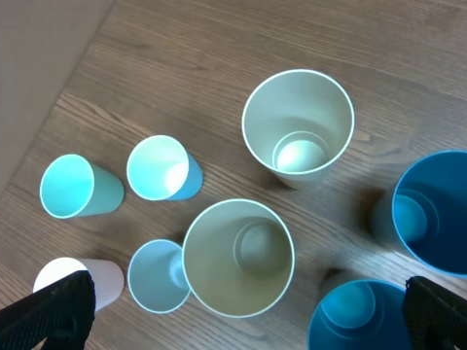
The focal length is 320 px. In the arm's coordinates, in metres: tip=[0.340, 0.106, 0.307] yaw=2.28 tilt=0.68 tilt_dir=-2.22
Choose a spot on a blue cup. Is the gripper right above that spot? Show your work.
Blue cup: pixel (452, 214)
Spot straight below the gripper: (292, 253)
Error right in the picture ≈ 0.159 m
Error up in the picture ≈ 0.040 m
Picture right, in the arm's axes = (cos(yaw), sin(yaw)) = (cos(2.28), sin(2.28)) = (-0.651, 0.759)
Picture up, in the arm's axes = (-sin(yaw), cos(yaw)) = (-0.759, -0.651)
Move = error right * picture right + error up * picture up = 0.159 * (-0.651, 0.759) + 0.040 * (-0.759, -0.651) = (-0.134, 0.095) m
New position = tip + move = (0.340, 0.106) + (-0.134, 0.095) = (0.206, 0.201) m
Length of the move = sqrt((-0.134)^2 + 0.095^2) = 0.164 m
Lined up (within 0.02 m)? 0.164 >= 0.02, so no
